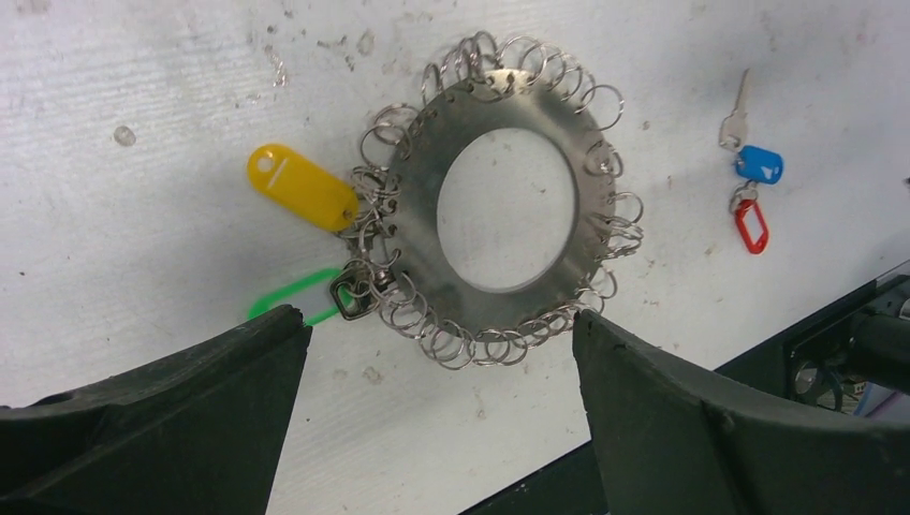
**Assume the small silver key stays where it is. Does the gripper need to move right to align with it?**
yes

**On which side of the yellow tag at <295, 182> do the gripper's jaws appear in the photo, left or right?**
right

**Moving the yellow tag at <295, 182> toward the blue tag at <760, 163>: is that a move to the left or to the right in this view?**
right

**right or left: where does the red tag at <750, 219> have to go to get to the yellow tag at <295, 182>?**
left

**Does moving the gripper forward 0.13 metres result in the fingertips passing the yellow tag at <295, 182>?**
yes

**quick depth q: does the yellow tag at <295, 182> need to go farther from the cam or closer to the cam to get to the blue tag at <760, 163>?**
farther

